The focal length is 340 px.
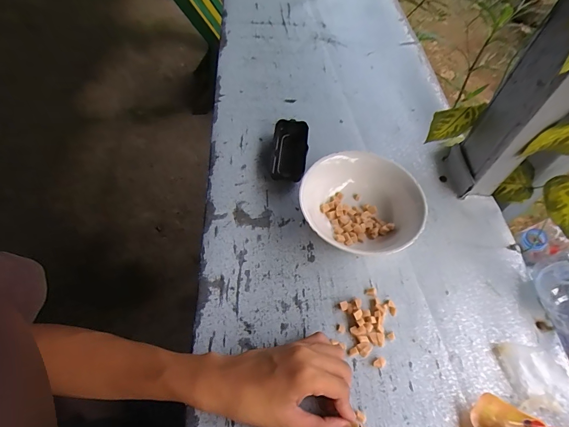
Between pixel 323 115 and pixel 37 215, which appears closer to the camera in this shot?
pixel 323 115

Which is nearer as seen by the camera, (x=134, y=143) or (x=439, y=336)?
(x=439, y=336)

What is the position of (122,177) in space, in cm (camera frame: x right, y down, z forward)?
(-64.8, -14.6, 136.5)

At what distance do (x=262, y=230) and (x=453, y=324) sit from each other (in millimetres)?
256

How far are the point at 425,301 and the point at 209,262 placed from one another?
0.879 ft

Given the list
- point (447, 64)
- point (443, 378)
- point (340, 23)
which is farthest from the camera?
point (447, 64)

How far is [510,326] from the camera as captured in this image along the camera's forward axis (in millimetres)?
396

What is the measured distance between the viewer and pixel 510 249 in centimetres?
44.7

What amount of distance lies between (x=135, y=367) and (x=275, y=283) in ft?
0.561

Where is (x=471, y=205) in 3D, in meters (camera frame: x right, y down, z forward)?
(0.269, -0.011, 0.490)

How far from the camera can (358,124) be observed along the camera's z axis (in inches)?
22.56

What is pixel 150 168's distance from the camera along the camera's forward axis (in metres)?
1.394

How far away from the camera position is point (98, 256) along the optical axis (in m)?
1.222

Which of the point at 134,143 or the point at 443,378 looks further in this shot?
the point at 134,143

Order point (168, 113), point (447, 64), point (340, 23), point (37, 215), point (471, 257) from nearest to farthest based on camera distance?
point (471, 257), point (340, 23), point (37, 215), point (168, 113), point (447, 64)

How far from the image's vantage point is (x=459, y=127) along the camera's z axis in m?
0.485

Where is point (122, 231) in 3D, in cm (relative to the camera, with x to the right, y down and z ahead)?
(-60.2, 6.5, 126.7)

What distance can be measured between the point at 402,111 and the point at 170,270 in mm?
936

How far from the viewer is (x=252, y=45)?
27.16 inches

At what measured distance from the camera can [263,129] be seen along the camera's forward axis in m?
0.554

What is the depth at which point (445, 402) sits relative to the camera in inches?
13.72

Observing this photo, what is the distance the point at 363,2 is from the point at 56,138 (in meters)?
1.342

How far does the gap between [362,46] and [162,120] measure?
43.19 inches
